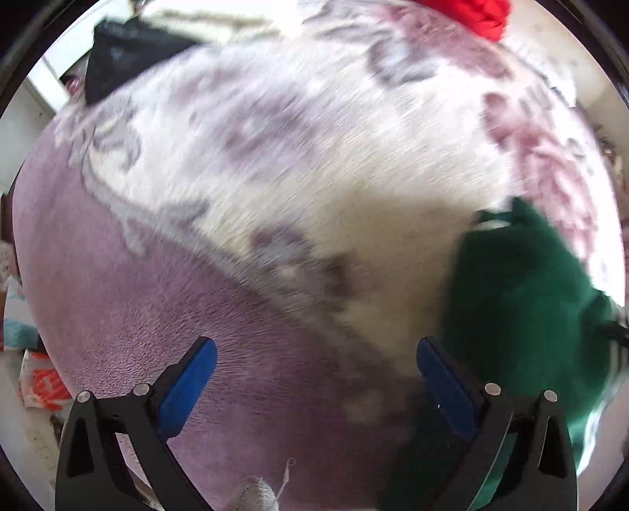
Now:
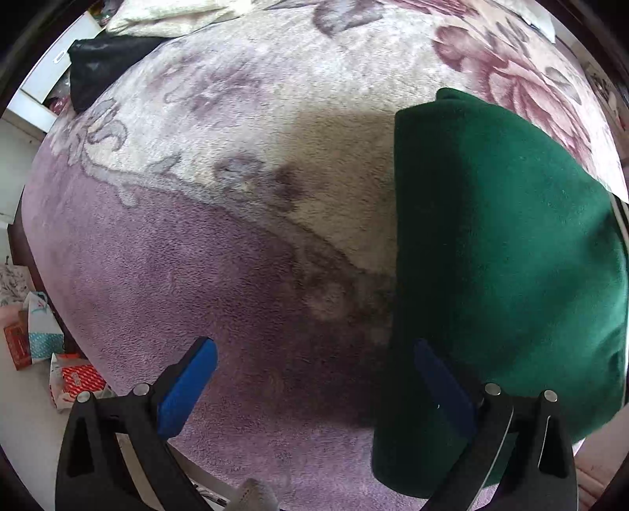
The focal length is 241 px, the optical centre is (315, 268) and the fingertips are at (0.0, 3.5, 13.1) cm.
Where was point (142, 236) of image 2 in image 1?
[151, 300]
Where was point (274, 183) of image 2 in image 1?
[324, 276]
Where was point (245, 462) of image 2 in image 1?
out of view
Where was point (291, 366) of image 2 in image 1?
[319, 460]
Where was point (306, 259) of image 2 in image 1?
[350, 365]
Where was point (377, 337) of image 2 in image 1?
[403, 435]
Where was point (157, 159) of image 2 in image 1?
[176, 201]
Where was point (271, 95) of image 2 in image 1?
[324, 154]
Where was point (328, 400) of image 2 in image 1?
[348, 486]
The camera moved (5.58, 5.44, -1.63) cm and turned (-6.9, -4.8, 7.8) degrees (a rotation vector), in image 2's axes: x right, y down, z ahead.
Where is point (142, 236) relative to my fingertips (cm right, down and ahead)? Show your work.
Match in image 1: (151, 300)
Lens distortion: too large to triangulate
Depth ~ 19.4 cm
Right of the camera ~ -17.3 cm
Down from the camera ~ -3.2 cm
Offset = (right, down, depth) - fingertips = (-17.3, -3.2, 19.4) - (0.0, 3.5, 13.1) = (-17.3, -6.7, 6.3) cm
Would the fingertips close on that exact spot? no
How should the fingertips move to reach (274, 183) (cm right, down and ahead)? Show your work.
Match in image 1: (324, 276)
Lens distortion: small
With the camera's turn undone = (324, 276) rotated by (6.9, 4.8, -7.8) degrees = (343, 244)
Shift in x = 343 - 274 = 69 px
Pixels from centre = 343 - 315 = 28 px
Depth = (focal length * move right - pixels from centre * move ahead) / shift = (241 * 5.58 - 28 * (-1.63)) / 69 = (1344.78 - (-45.64)) / 69 = 1390.42 / 69 = 20.2 cm
Right of the camera ~ -3.6 cm
Down from the camera ~ -7.5 cm
Offset = (right, down, depth) - fingertips = (-3.6, -7.5, 20.2) - (0.0, 3.5, 13.1) = (-3.6, -11.0, 7.1) cm
Would the fingertips close on that exact spot? no
